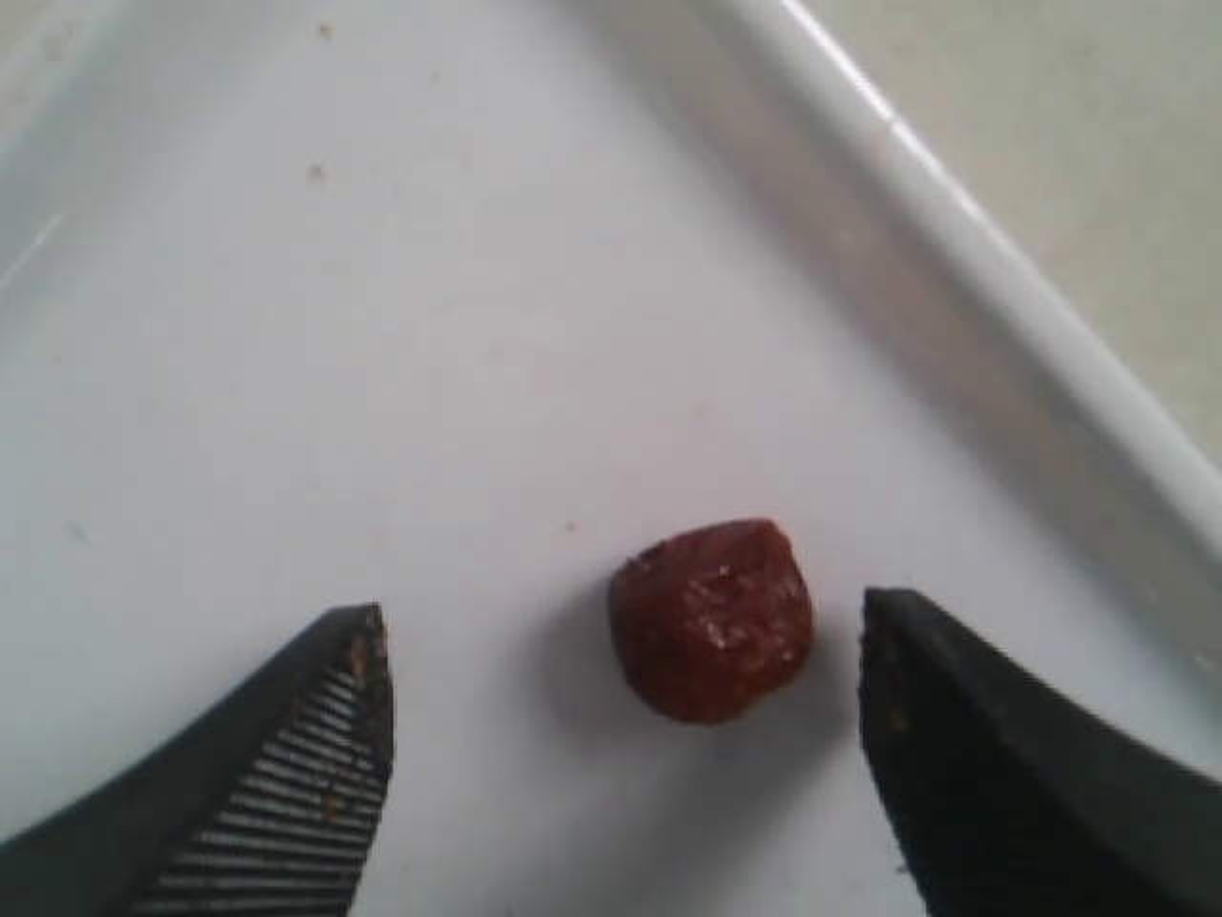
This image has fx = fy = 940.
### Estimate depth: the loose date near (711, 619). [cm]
About 11.1 cm.

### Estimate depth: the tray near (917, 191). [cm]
About 11.6 cm.

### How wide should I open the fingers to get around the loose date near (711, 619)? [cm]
About 2.6 cm.

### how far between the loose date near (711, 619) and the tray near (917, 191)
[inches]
About 2.3 in.

